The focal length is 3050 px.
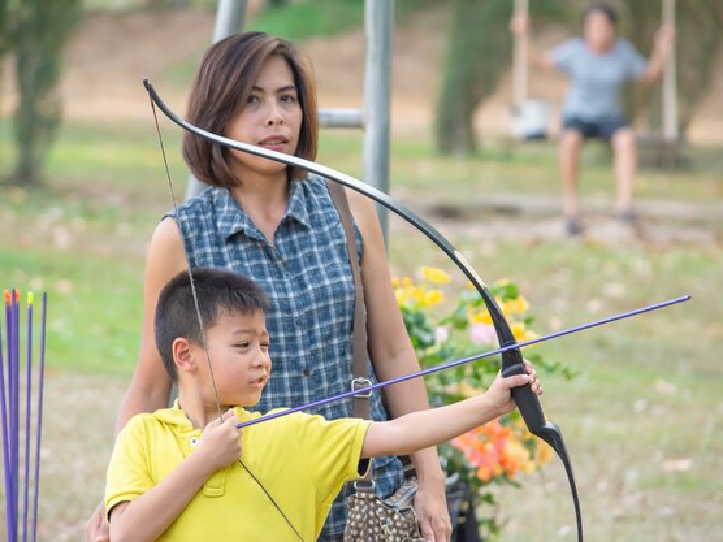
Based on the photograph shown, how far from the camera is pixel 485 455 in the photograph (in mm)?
8233

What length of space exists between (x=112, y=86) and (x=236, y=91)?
1731 inches

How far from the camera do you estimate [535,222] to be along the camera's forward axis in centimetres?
2292

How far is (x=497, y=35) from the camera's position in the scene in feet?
108

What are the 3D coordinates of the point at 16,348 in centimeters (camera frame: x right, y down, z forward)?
(-62, 14, 551)

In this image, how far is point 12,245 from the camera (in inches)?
778

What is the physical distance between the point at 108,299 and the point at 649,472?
19.9 feet

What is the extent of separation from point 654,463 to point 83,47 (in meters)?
44.8

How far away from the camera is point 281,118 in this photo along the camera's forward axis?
6.08 metres

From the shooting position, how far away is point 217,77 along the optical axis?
6067mm

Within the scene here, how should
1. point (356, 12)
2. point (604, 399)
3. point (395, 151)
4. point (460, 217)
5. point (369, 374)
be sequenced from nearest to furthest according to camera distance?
point (369, 374) < point (604, 399) < point (460, 217) < point (395, 151) < point (356, 12)

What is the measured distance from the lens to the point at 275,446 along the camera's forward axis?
210 inches

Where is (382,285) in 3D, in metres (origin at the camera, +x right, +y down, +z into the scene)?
(0.04, 0.03, 6.30)

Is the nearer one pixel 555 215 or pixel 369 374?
pixel 369 374

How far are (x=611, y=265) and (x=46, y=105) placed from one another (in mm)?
7491

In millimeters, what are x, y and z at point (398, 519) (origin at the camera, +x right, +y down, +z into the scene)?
(70, 468, 5750)

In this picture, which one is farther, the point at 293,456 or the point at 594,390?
the point at 594,390

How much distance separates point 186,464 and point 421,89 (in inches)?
1787

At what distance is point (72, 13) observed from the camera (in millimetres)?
24727

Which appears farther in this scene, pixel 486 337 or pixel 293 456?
pixel 486 337

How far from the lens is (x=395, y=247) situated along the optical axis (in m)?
20.0

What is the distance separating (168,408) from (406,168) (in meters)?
24.8

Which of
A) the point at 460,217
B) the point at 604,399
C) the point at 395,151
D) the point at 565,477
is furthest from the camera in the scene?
the point at 395,151
